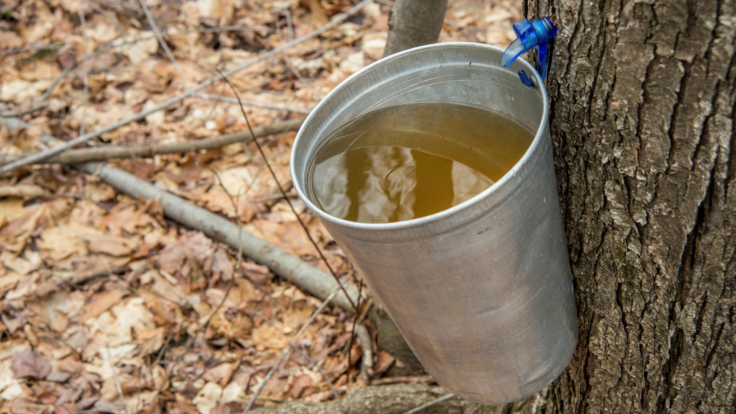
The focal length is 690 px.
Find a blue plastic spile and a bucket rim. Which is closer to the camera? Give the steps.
Blue plastic spile: at (531, 41), depth ≈ 70.0 cm
Bucket rim: at (455, 207), depth ≈ 62.5 cm
Comparison: 62.5 < 70.0
Closer to the camera: bucket rim
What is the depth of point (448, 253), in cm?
66.6
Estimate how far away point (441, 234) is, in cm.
64.6
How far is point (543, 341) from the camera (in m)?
0.80
